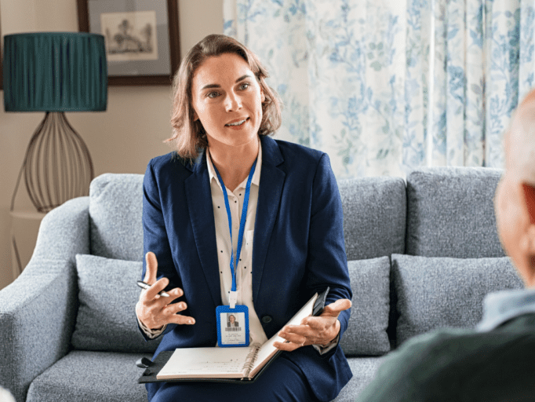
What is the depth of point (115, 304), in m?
2.369
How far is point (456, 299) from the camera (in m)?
2.162
